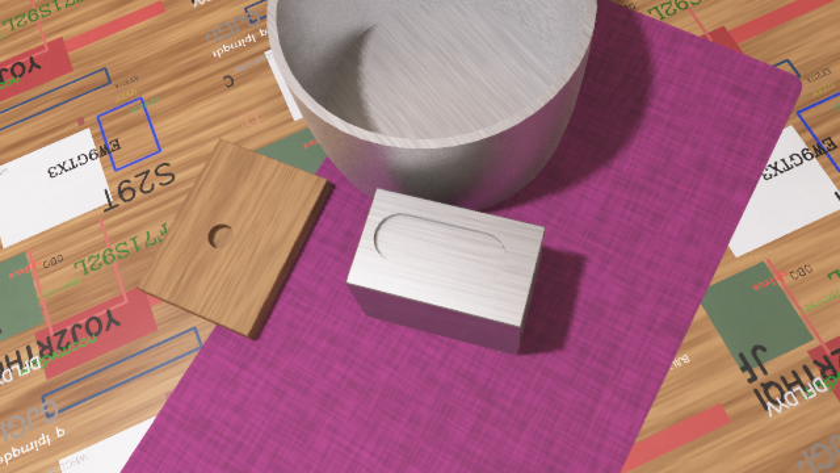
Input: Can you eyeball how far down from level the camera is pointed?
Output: 69 degrees
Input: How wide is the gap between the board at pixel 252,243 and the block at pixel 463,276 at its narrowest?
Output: 4.3 cm
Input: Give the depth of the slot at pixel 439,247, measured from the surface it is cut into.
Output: 0.3 cm
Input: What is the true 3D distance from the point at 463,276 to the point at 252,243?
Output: 12.7 cm
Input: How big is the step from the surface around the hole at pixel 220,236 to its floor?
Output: 0.6 cm
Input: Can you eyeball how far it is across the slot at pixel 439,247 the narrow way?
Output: 2.4 cm
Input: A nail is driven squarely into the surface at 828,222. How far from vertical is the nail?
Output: 0 degrees
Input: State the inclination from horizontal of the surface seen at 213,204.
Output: 0 degrees
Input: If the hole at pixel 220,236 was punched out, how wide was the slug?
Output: 1.4 cm
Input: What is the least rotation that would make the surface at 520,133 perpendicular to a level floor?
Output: 0 degrees
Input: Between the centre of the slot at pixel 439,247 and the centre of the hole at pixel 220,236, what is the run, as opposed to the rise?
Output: 12.3 cm
